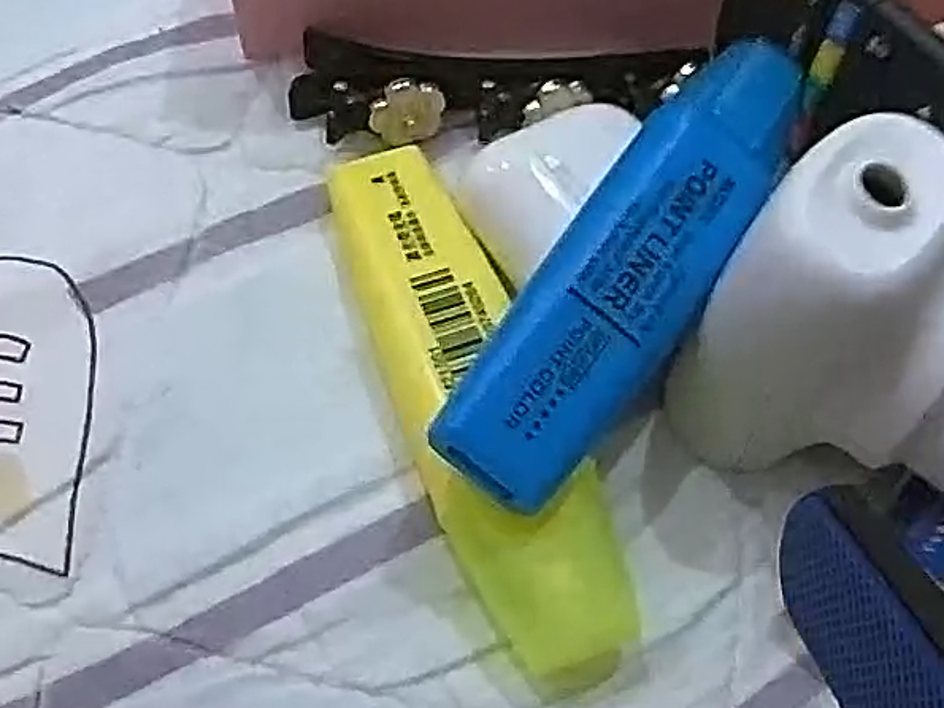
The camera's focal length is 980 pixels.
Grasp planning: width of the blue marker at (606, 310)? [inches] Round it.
1
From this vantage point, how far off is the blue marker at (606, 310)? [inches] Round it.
6
